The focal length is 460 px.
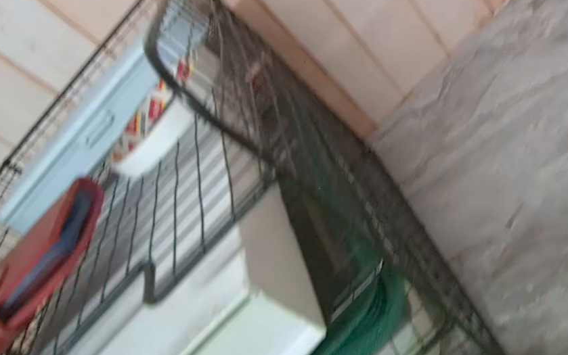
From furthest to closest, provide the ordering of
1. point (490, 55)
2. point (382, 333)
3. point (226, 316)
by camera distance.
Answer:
point (490, 55) > point (382, 333) > point (226, 316)

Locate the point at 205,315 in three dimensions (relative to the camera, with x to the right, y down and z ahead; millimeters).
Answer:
(-28, 51, 195)

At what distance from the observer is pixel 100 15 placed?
1.671ft

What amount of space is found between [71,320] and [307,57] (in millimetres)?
350

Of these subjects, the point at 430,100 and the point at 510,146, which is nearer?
the point at 510,146

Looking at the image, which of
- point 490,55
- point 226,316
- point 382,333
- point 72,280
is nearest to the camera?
point 226,316

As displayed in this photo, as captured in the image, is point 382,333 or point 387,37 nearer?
point 382,333

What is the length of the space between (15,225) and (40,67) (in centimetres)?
15.7

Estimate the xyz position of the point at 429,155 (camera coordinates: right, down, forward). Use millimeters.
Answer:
(155, -23, 464)

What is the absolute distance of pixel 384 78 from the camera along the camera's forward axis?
554 millimetres

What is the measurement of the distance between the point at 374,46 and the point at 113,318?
400 mm

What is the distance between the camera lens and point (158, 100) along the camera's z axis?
339mm

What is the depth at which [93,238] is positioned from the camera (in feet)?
1.107

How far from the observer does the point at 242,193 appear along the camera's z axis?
0.756 feet

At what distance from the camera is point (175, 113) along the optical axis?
32.1 cm

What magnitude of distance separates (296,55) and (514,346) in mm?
377

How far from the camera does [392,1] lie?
51.3 cm

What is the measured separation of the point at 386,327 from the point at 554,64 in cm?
30.3

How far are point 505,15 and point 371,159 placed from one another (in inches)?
9.03

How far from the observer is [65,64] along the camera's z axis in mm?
531

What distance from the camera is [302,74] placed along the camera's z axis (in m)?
0.547

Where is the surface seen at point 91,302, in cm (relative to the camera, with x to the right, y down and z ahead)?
(-10.1, 6.5, 28.9)
